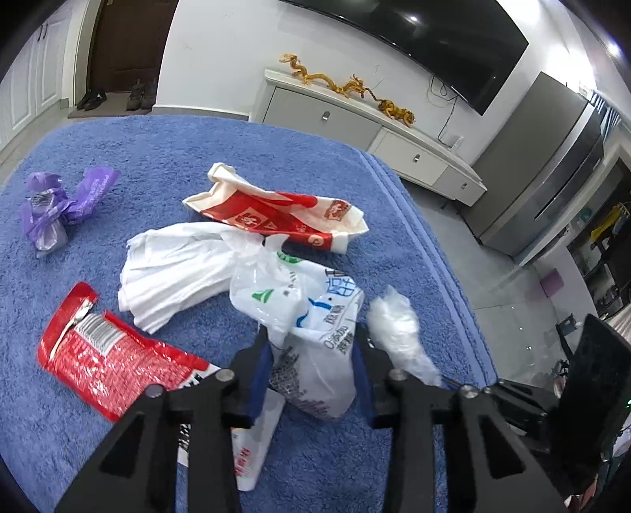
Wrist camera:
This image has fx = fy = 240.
- For this image, is point column 493, row 185 less than 700 mm away from the camera? Answer yes or no.
- No
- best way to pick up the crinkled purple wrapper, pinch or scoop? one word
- Pinch
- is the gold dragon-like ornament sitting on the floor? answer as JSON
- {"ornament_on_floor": false}
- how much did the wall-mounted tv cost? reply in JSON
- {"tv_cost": null, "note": "can't tell from the photo"}
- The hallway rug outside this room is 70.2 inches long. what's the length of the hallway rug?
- 70.2 inches
- Could you estimate how far the printed white bag at column 315, row 315 is from the camera?
- It's 111 mm away.
- From the camera's point of view, is point column 131, row 345 or point column 250, row 171 farther away?
- Point column 250, row 171 is more distant.
- Please tell me the depth of the blue towel at column 165, row 158 as seen from the camera.
- Roughly 202 mm.
